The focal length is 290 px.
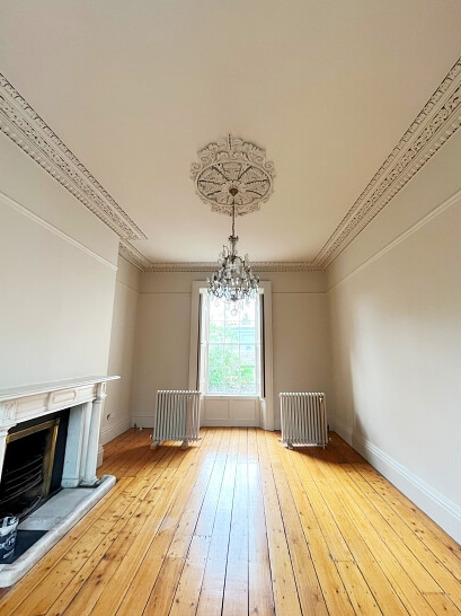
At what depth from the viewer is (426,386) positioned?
2.46m

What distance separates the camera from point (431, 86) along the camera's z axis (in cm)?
180

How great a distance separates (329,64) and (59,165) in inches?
91.7

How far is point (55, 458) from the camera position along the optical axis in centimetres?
289

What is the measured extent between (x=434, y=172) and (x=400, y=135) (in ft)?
1.35

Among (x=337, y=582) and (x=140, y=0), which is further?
(x=337, y=582)

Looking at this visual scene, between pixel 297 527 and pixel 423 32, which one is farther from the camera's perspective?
pixel 297 527

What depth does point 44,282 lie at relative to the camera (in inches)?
103

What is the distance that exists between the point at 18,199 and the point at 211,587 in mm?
2945

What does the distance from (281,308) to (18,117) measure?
447 cm

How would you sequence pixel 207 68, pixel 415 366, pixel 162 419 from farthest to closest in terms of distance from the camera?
1. pixel 162 419
2. pixel 415 366
3. pixel 207 68

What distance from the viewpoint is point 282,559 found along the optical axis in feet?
6.46

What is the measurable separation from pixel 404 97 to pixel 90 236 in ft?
10.4

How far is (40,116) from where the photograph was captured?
214cm

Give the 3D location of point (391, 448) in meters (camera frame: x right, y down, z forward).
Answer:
(1.69, 1.46, 3.09)

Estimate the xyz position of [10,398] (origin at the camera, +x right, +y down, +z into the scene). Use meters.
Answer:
(-1.34, 0.55, 1.86)

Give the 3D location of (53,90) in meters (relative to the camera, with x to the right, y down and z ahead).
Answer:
(-1.17, -1.45, 1.93)

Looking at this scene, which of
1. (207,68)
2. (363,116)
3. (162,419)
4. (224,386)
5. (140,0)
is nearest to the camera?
(140,0)

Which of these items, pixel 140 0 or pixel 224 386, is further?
pixel 224 386

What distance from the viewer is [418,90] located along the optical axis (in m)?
1.84

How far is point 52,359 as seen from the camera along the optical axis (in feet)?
8.94

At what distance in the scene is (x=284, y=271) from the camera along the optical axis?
5.65 m

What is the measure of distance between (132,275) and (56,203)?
8.57ft
